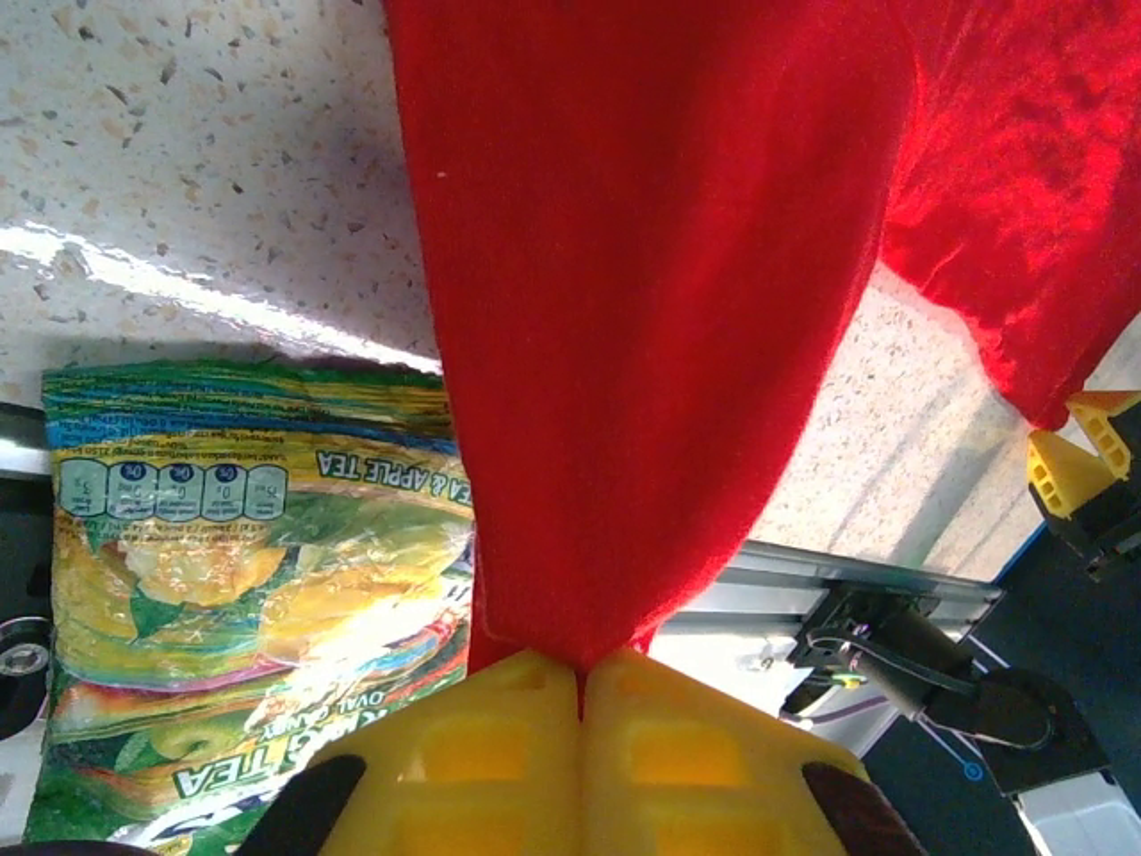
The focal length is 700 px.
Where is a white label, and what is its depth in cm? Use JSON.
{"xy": [81, 477], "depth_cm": 13.1}
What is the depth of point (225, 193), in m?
0.138
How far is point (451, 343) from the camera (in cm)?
12.4
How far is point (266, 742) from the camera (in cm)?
18.0
